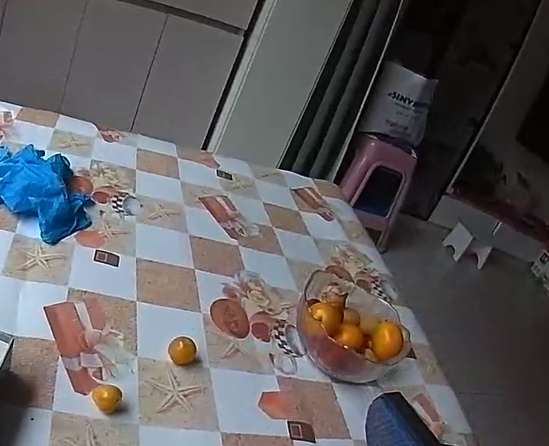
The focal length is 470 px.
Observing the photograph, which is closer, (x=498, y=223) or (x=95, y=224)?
(x=95, y=224)

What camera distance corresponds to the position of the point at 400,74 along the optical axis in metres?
1.744

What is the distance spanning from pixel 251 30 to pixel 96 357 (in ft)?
5.025

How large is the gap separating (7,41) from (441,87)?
1.943 meters

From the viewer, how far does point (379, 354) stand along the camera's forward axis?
45.2 centimetres

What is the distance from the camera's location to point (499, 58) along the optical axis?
2167 millimetres

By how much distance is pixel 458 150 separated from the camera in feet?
7.912

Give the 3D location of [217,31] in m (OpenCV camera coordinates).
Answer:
(-0.182, -0.693, 1.603)

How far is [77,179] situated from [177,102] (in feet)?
4.089

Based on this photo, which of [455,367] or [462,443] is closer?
[462,443]

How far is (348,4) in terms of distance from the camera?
1.531 metres

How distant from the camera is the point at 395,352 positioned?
0.449 metres

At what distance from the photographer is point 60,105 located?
1.597m

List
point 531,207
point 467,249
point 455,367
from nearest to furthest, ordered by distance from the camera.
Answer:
1. point 455,367
2. point 467,249
3. point 531,207

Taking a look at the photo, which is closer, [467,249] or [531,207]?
[467,249]

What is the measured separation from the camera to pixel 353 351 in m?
0.405

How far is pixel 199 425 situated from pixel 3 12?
160.3 centimetres

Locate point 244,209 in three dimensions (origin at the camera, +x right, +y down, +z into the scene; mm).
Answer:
(-42, -19, 654)

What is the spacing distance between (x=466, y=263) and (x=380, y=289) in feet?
7.307

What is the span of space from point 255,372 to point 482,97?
91.76 inches

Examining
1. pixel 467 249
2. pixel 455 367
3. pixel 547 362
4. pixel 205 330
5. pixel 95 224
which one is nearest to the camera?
pixel 205 330

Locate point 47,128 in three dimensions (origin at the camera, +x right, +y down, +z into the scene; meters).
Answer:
(-0.319, -0.142, 0.613)

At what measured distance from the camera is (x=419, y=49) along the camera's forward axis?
206.3cm
